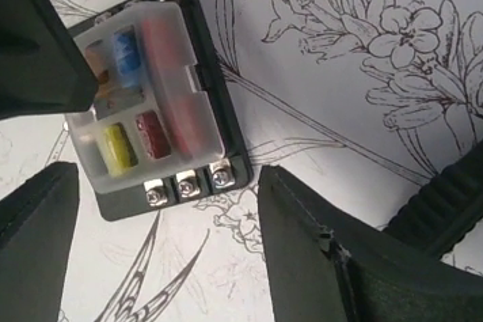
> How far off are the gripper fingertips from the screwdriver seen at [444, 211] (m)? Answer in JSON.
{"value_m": 0.089}
